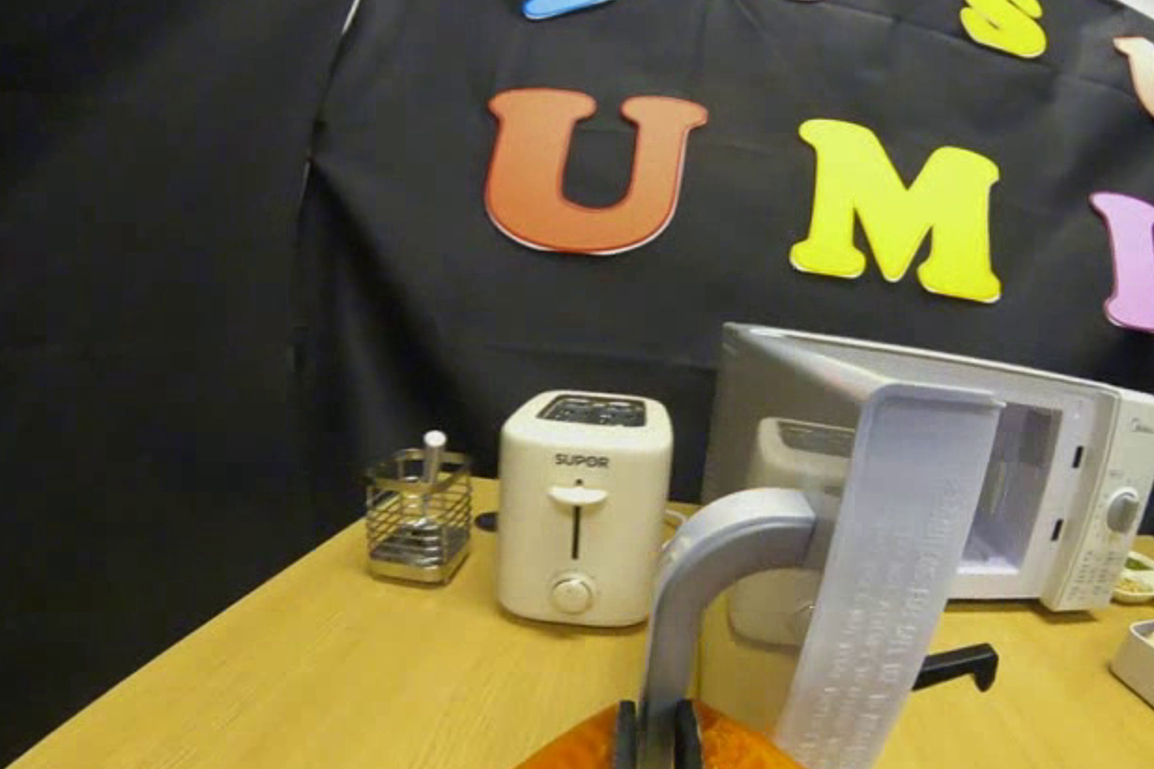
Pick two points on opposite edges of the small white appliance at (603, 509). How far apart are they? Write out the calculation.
Actual size ≈ 11.2 cm
Endpoints: (498, 506), (664, 511)
Size in pixels = √((664 − 498)² + (511 − 506)²) = 166 px
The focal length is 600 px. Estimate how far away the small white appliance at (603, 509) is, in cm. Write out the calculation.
Depth = focal length × actual size / size in pixels = 600 × 11.2 / 166 = 40.5 cm
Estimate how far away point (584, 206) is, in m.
0.74
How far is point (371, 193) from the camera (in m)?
0.69
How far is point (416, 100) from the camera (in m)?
0.66
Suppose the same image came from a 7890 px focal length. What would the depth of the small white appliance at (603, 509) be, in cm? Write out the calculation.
Depth = focal length × actual size / size in pixels = 7890 × 11.2 / 166 = 532.3 cm
